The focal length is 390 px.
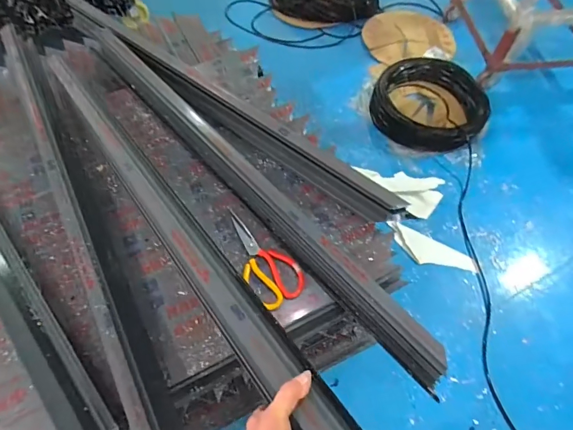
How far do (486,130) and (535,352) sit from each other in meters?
0.875

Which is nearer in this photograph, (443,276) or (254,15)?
(443,276)

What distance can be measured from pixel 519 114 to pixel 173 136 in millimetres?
1508

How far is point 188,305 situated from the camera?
0.702 metres

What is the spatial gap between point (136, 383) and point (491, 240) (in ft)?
4.238

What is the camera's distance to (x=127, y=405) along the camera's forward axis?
0.560 meters

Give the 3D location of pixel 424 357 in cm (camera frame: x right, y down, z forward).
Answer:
(21.6, 22.3, 61.2)

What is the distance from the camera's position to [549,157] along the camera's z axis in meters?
1.586

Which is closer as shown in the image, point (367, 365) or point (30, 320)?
point (30, 320)

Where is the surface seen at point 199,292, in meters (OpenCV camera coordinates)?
(-0.124, 0.110, 0.556)

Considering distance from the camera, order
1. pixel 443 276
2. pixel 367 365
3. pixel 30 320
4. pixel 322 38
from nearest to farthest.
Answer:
pixel 30 320 → pixel 367 365 → pixel 443 276 → pixel 322 38

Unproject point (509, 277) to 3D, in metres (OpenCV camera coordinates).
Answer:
(0.765, 0.214, 1.345)

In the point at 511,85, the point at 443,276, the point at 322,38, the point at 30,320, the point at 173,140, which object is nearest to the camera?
the point at 30,320

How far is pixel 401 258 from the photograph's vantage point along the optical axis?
1384 mm

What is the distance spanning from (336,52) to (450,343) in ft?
4.658

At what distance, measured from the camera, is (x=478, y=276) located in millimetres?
1337

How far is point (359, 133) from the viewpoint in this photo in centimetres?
165.2

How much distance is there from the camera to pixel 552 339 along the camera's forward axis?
1.251 m

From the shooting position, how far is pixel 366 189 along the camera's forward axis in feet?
2.500

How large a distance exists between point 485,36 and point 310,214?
1.731m

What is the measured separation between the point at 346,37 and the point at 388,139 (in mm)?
669

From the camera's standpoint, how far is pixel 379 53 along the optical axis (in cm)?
191.1
